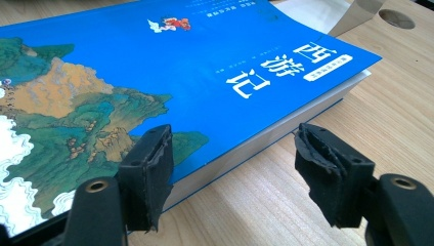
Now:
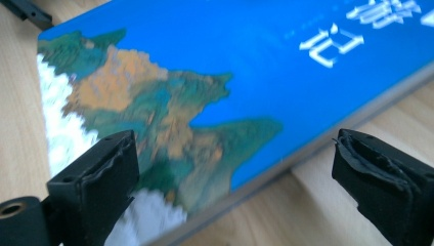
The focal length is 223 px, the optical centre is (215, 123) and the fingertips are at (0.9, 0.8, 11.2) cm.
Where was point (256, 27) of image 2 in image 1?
[194, 60]
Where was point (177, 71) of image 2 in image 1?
[122, 88]
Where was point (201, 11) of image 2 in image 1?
[149, 40]
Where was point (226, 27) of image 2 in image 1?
[170, 56]
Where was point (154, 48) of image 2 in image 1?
[101, 65]
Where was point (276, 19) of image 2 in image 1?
[211, 57]
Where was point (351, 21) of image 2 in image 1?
[263, 68]
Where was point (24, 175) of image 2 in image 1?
out of view
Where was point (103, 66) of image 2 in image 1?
[45, 75]
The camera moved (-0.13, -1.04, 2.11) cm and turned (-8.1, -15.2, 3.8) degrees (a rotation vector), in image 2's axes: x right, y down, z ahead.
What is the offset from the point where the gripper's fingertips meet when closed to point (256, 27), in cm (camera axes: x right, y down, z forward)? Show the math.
Match in image 1: (194, 60)
Lens distortion: small
With the camera's turn undone = (194, 60) rotated by (8.1, 15.2, -3.8) degrees = (249, 23)
Parallax in x = 249 − 256 = -7 px, too small to triangulate
Depth by eye ≈ 13.0 cm
Right of the camera = (x − centre x) × depth / focal length = (256 − 215) × 13.0 / 223 = 2.4 cm
Down from the camera = (y − centre y) × depth / focal length = (27 − 123) × 13.0 / 223 = -5.6 cm
Offset = (right, down, depth) − fingertips = (2.4, -5.6, 13.0) − (0.9, 0.8, 11.2) = (1.5, -6.4, 1.8) cm
Is that point where the fingertips would close? no
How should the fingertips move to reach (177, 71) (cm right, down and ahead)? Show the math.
Match in image 1: (122, 88)
Lens distortion: small
With the camera's turn undone = (122, 88) rotated by (8.1, 15.2, -3.8) degrees = (181, 63)
Parallax in y = 63 − 71 = -8 px, too small to triangulate
Depth by eye ≈ 12.2 cm
Right of the camera = (x − centre x) × depth / focal length = (177 − 215) × 12.2 / 223 = -2.1 cm
Down from the camera = (y − centre y) × depth / focal length = (71 − 123) × 12.2 / 223 = -2.8 cm
Offset = (right, down, depth) − fingertips = (-2.1, -2.8, 12.2) − (0.9, 0.8, 11.2) = (-3.0, -3.6, 1.0) cm
Is that point where the fingertips would close? no
